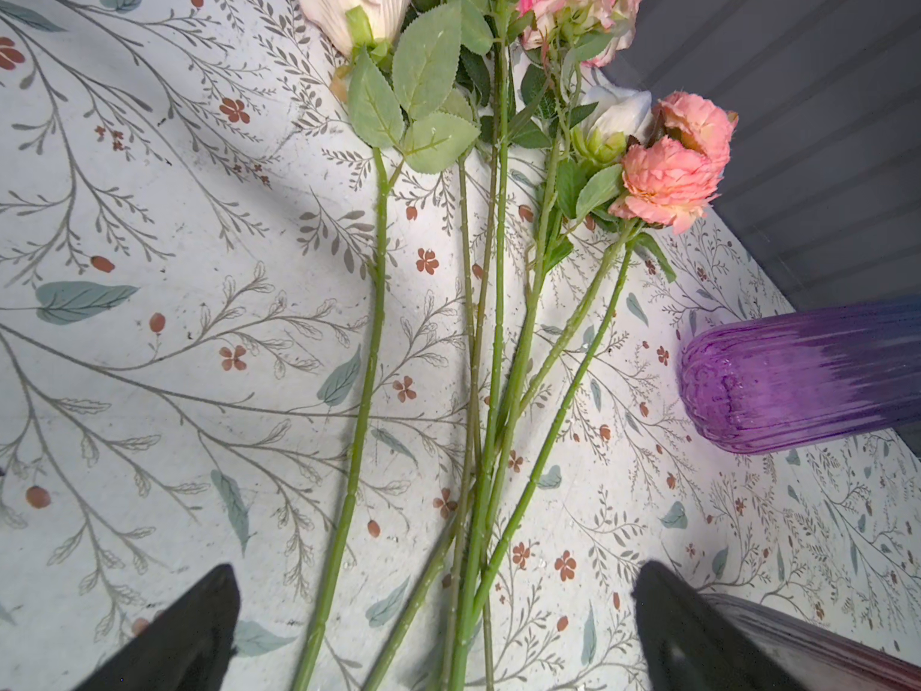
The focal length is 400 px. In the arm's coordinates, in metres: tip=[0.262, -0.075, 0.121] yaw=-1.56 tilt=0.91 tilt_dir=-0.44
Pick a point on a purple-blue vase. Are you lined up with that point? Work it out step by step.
Purple-blue vase: pixel (785, 381)
Spot straight below the gripper: (316, 547)
Gap right in the picture ~ 0.305 m
Gap up in the picture ~ 0.092 m
Picture right, in the arm's axes = (cos(yaw), sin(yaw)) = (cos(-1.56), sin(-1.56)) = (0.011, -1.000)
Picture up, in the arm's axes = (-sin(yaw), cos(yaw)) = (1.000, 0.011)
Move = gap right * picture right + gap up * picture up = 0.305 * (0.011, -1.000) + 0.092 * (1.000, 0.011) = (0.095, -0.304) m
Target = tip + move = (0.262, -0.075) + (0.095, -0.304) = (0.357, -0.379) m
Distance to move = sqrt(0.095**2 + (-0.304)**2) = 0.318 m
Lined up (within 0.02 m)? 0.318 >= 0.02, so no
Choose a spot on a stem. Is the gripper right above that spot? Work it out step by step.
Stem: pixel (385, 181)
Spot straight below the gripper: (316, 547)
Gap right in the picture ~ 0.023 m
Gap up in the picture ~ 0.191 m
Picture right, in the arm's axes = (cos(yaw), sin(yaw)) = (cos(-1.56), sin(-1.56)) = (0.011, -1.000)
Picture up, in the arm's axes = (-sin(yaw), cos(yaw)) = (1.000, 0.011)
Move = gap right * picture right + gap up * picture up = 0.023 * (0.011, -1.000) + 0.191 * (1.000, 0.011) = (0.191, -0.021) m
Target = tip + move = (0.262, -0.075) + (0.191, -0.021) = (0.453, -0.096) m
Distance to move = sqrt(0.191**2 + (-0.021)**2) = 0.192 m
Lined up (within 0.02 m)? 0.192 >= 0.02, so no
